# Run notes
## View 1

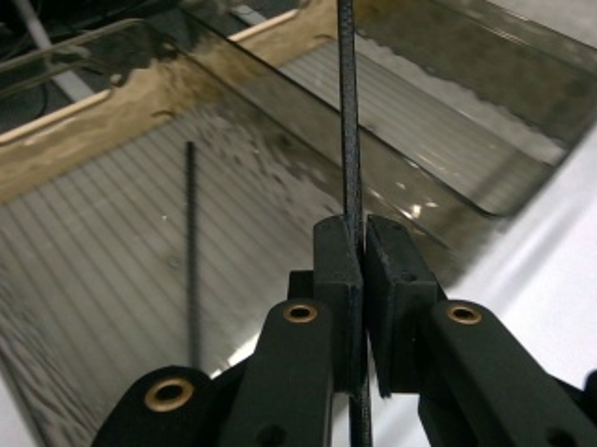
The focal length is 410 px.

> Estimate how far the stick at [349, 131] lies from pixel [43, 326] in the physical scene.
21.1 centimeters
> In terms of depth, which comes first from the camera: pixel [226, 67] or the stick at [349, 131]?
the stick at [349, 131]
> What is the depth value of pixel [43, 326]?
23.0 centimeters
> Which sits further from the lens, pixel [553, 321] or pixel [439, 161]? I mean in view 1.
pixel [439, 161]
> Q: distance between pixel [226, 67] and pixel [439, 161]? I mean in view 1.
17.0 centimeters
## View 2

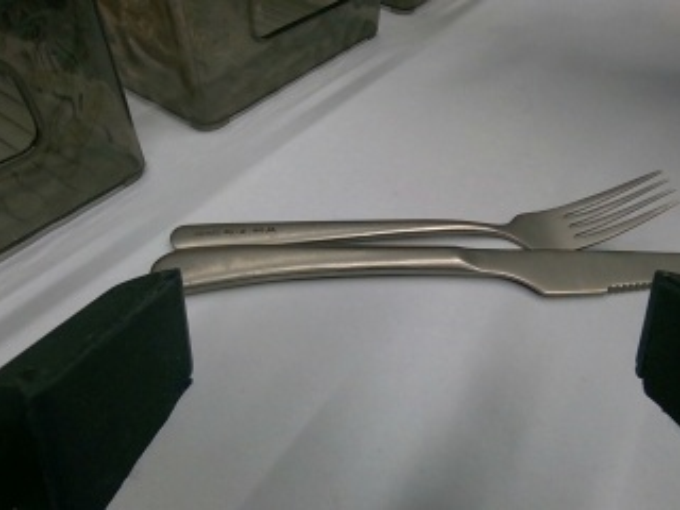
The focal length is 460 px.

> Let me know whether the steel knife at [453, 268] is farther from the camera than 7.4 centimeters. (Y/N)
Y
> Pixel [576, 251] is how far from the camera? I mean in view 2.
17.7 centimeters
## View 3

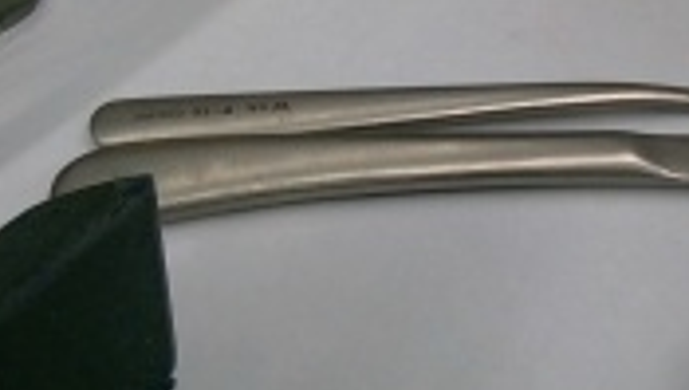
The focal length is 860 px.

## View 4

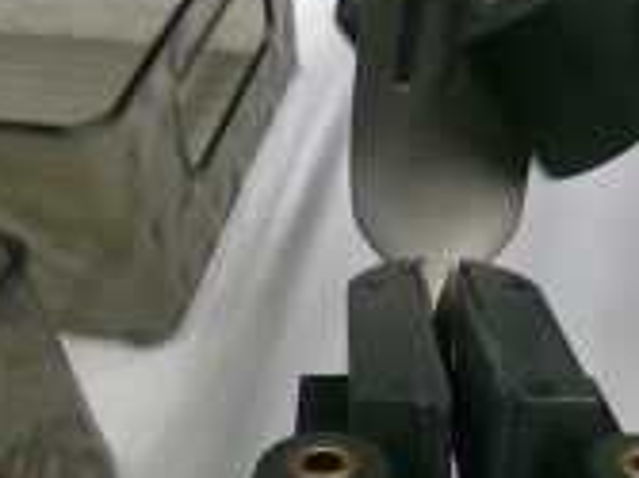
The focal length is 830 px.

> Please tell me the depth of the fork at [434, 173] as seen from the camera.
11.2 centimeters
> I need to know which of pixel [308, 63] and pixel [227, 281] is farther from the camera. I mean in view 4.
pixel [308, 63]
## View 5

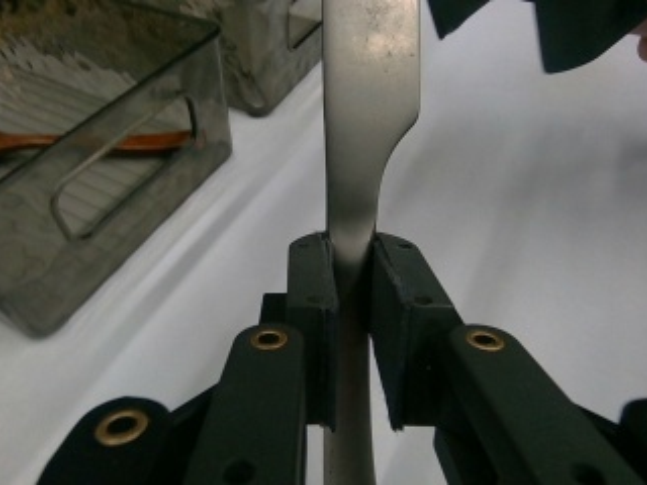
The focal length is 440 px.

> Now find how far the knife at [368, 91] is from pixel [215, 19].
19.4 centimeters
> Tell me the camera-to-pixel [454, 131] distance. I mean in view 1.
32.3 centimeters
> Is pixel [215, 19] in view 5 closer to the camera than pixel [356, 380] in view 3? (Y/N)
N
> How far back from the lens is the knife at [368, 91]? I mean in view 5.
9.7 centimeters
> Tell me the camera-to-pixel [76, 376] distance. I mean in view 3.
7.7 centimeters
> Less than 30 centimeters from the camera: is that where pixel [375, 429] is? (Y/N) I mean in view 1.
Y
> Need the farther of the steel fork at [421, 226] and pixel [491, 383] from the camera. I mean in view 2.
the steel fork at [421, 226]
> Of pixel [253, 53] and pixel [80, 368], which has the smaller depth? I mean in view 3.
pixel [80, 368]
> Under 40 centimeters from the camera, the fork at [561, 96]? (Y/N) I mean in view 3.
Y
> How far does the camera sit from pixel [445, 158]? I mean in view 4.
11.2 centimeters
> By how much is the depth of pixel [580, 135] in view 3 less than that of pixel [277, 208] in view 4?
10.1 centimeters
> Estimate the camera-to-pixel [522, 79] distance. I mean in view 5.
33.7 centimeters
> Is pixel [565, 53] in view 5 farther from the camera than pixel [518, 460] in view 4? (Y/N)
Y
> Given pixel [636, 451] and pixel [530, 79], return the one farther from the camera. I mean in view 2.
pixel [530, 79]
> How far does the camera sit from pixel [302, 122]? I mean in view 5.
29.2 centimeters
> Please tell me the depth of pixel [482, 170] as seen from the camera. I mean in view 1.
29.8 centimeters
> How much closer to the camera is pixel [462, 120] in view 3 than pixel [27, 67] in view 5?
14.0 centimeters
